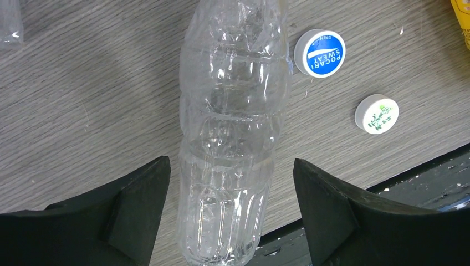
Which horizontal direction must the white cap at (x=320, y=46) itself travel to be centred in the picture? Left.
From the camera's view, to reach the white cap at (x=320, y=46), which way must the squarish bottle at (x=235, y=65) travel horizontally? Right.
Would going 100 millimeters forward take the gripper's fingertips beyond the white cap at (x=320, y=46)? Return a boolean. True
